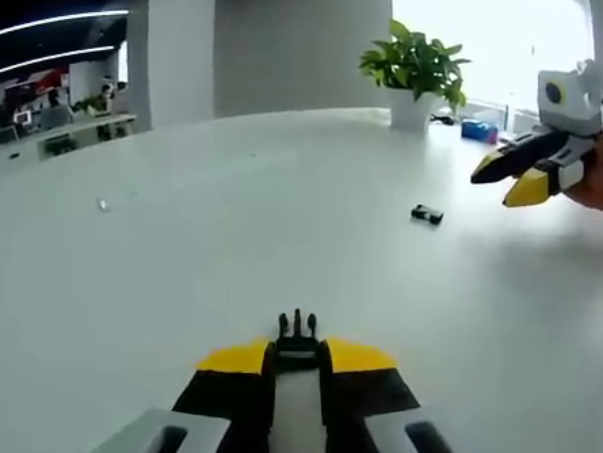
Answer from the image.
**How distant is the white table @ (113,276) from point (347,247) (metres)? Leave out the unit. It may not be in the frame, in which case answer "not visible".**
0.176

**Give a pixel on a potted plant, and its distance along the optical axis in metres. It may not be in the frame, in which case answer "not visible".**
(418,68), 0.715 metres

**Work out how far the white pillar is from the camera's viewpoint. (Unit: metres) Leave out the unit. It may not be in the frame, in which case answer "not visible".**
1.858

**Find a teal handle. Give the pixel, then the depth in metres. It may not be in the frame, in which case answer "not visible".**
not visible

